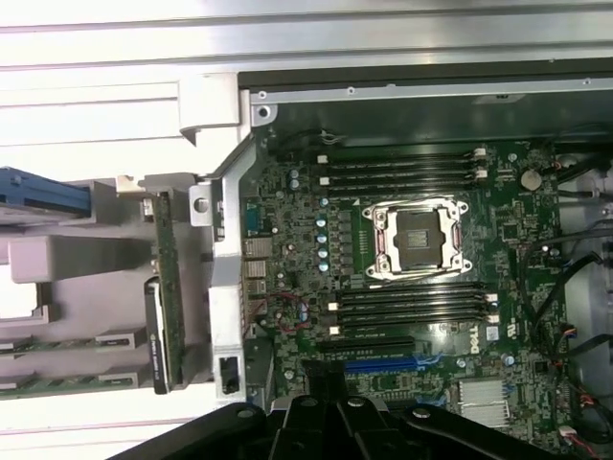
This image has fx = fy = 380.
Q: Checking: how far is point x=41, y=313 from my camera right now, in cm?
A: 35.3 centimeters
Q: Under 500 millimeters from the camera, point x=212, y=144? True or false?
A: true
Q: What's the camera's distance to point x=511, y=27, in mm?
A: 386 millimeters
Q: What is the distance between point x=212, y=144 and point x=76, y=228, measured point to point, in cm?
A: 23.4 centimeters
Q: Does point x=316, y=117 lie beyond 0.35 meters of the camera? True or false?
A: false
